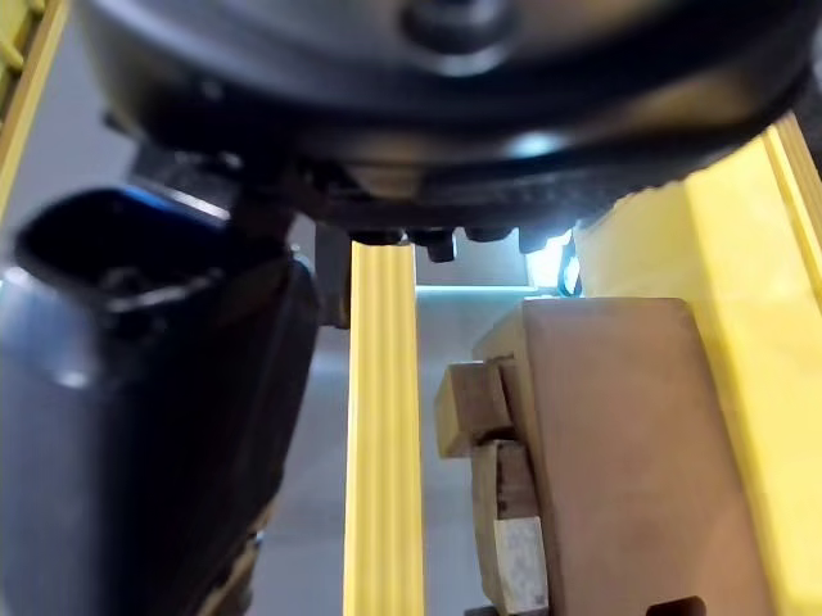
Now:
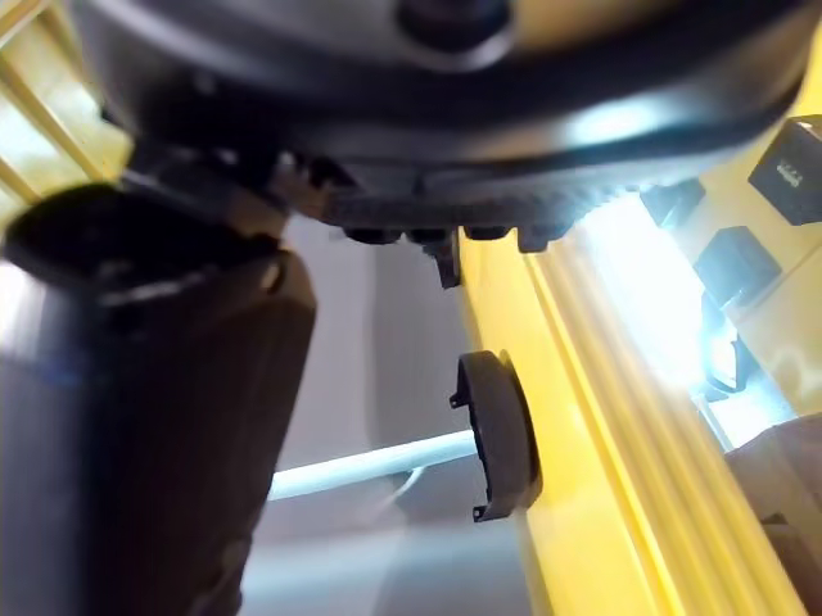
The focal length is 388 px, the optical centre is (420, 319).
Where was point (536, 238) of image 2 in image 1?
on the gripper
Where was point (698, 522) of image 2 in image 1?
[366, 267]
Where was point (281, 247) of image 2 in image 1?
on the gripper
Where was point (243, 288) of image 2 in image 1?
on the gripper
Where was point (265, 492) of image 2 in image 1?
on the gripper
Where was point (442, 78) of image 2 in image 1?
on the gripper
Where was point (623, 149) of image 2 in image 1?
on the gripper
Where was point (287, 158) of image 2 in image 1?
on the gripper
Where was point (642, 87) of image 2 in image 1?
on the gripper
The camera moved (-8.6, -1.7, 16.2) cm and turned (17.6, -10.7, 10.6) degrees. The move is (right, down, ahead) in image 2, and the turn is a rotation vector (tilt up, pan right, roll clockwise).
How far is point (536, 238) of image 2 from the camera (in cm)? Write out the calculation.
Same point in image 1: it moves with the camera, so can't triangulate
Depth ≈ 9.1 cm
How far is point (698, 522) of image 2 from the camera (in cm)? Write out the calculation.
Same point in image 1: (366, 267)
Lens distortion: small
With the camera's turn undone = (366, 267) rotated by (-17.6, 10.7, -10.6) degrees = (441, 391)
Shift in x = 441 − 698 = -257 px
Pixels from centre = 441 − 420 = 21 px
Depth = (focal length × move right − pixels from centre × move ahead) / shift = (388 × (-8.6) − 21 × 16.2) / (-257) = (-3336.8 − 340.2) / (-257) = -3677 / (-257) = 14.3 cm
